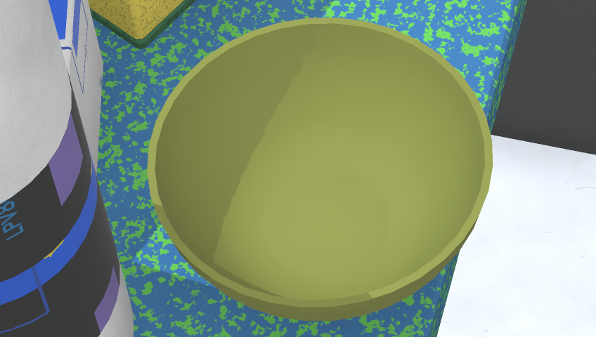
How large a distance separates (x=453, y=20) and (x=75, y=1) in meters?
0.169

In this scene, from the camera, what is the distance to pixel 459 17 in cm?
84.0

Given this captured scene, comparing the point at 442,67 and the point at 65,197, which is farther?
the point at 442,67

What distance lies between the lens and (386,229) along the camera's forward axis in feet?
2.559

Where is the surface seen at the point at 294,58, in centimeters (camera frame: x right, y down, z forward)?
(-0.2, -4.4, 78.8)

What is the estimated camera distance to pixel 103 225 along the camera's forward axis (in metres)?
0.697

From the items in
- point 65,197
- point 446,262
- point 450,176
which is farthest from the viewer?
point 450,176

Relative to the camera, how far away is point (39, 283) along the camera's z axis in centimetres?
66.4

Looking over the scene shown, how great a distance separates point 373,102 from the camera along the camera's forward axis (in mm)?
793

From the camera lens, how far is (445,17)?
84.0cm

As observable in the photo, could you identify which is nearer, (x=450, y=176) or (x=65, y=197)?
(x=65, y=197)

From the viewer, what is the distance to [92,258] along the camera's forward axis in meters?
0.688

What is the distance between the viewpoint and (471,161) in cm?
75.7

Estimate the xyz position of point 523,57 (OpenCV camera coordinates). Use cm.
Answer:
(16.9, -8.3, 147.0)

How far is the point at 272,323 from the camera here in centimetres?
76.5

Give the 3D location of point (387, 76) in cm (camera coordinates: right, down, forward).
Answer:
(3.6, -3.7, 78.6)

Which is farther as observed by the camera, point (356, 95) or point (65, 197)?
point (356, 95)

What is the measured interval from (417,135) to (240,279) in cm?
9.4

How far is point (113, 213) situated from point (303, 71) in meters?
0.096

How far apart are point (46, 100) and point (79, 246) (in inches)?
3.17

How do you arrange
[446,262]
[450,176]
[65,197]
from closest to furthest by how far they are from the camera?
1. [65,197]
2. [446,262]
3. [450,176]

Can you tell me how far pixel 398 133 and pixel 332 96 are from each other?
31 millimetres

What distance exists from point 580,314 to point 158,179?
0.783 m
